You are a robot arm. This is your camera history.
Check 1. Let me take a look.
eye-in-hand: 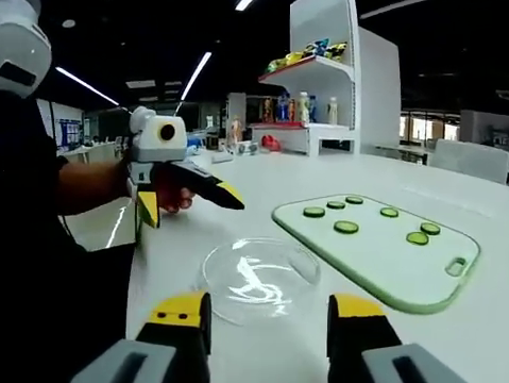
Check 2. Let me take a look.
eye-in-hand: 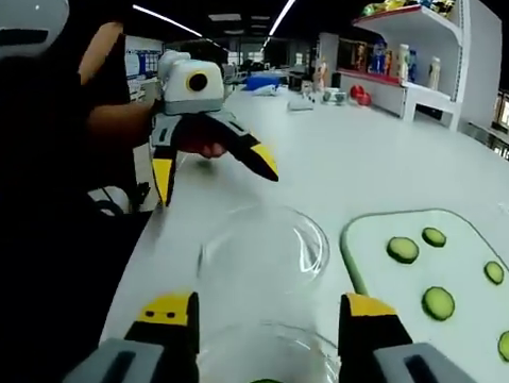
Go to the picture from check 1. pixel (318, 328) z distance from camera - 0.13 m
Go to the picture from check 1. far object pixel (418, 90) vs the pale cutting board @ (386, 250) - Pixel (418, 90)
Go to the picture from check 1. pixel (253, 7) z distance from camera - 2.49 m
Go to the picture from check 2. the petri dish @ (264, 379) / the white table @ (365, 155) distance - 0.40 m
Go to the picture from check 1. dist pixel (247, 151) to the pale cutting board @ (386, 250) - 1.01 m
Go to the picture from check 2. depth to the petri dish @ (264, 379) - 0.10 m
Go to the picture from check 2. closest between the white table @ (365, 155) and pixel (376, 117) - The white table @ (365, 155)
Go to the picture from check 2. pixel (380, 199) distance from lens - 0.26 m
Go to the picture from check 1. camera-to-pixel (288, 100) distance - 1.29 m
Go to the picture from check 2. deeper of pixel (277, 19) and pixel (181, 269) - Pixel (277, 19)
